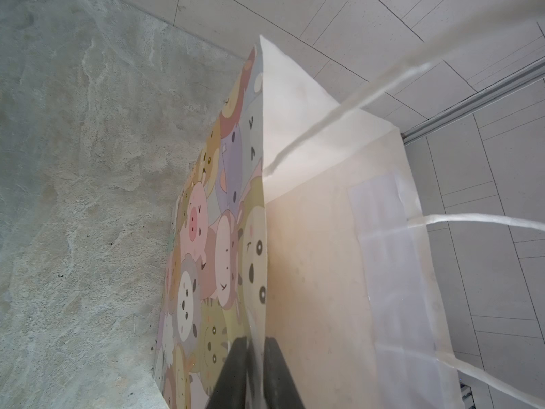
### From where the camera stands, is pixel (503, 90) or pixel (90, 38) closer?
pixel (90, 38)

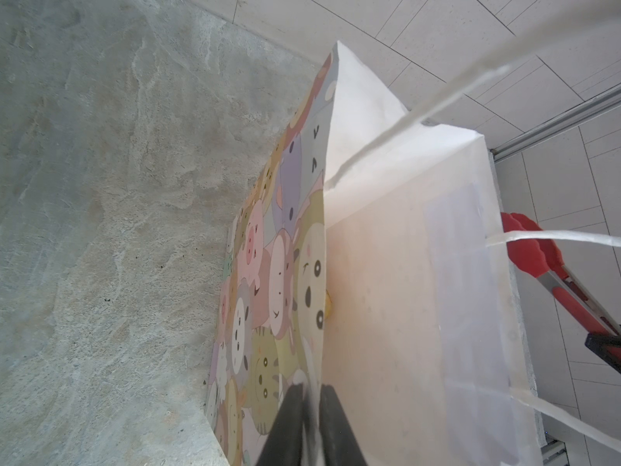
### From where the camera stands, is pixel (180, 149) or pixel (557, 85) closer?
pixel (180, 149)

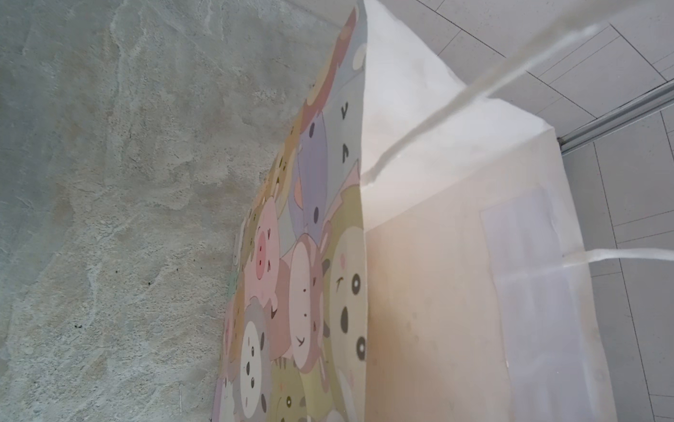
### From where the camera stands, is pixel (359, 402) or pixel (145, 168) closer?
pixel (359, 402)

